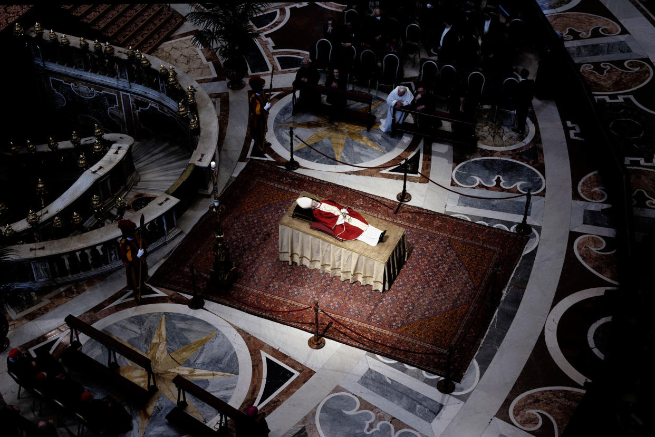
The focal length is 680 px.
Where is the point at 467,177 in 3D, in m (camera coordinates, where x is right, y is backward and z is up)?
(2.59, -12.50, 0.76)

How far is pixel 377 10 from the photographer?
14914 millimetres

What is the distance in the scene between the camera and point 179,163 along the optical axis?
13.5m

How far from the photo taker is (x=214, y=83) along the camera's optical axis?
14719 mm

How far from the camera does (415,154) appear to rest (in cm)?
1302

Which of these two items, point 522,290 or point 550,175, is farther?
point 550,175

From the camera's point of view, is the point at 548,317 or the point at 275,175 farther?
the point at 275,175

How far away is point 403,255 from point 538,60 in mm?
7299

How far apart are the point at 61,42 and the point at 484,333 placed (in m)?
10.1

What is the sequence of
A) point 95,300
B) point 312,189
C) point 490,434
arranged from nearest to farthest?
point 490,434, point 95,300, point 312,189

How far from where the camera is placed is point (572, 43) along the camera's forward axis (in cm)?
1528

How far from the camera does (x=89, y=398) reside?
8.06 meters

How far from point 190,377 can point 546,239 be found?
6.14 m

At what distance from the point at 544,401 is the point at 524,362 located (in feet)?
2.08

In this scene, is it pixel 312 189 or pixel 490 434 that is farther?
pixel 312 189

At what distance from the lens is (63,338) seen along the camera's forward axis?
9.72 m

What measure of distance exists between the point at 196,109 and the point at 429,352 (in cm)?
641

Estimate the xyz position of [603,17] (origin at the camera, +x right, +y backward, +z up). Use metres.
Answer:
(6.51, -15.98, 4.76)

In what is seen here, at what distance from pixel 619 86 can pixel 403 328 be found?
7.73 meters

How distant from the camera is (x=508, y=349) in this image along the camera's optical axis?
9602mm

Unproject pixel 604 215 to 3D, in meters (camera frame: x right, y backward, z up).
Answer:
(4.75, -11.60, 0.05)

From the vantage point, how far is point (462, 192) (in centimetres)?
1220

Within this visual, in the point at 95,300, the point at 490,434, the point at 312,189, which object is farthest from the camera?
the point at 312,189
